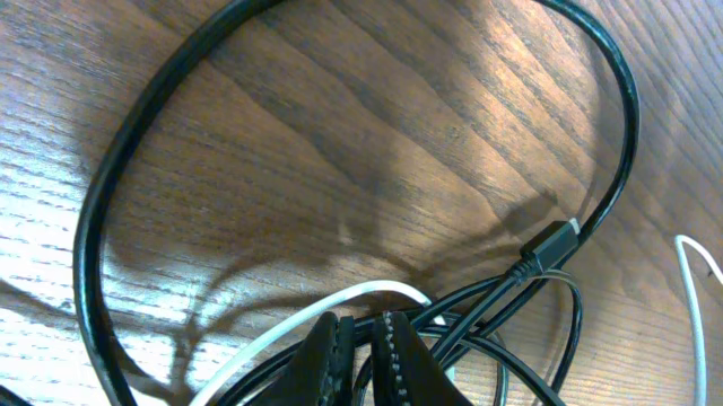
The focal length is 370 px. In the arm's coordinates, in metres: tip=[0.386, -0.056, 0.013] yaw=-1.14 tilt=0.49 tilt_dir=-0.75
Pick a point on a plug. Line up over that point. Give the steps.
Plug: at (547, 244)
Where the gripper would land: (328, 292)
Gap right in the image ≈ 0.075 m
Gap up in the image ≈ 0.011 m
Image right, in the arm's axes = (cos(yaw), sin(yaw)) = (cos(-1.14), sin(-1.14)) = (0.418, -0.909)
Image up, in the arm's axes = (-sin(yaw), cos(yaw)) = (0.909, 0.418)
Move = gap right * image right + gap up * image up = 0.075 * (0.418, -0.909) + 0.011 * (0.909, 0.418) = (0.041, -0.064) m
New position = tip + move = (0.386, -0.056) + (0.041, -0.064) = (0.427, -0.120) m
Distance to move = sqrt(0.041^2 + (-0.064)^2) = 0.076 m
Lined up before the move (within 0.02 m)? 0.076 >= 0.02, so no
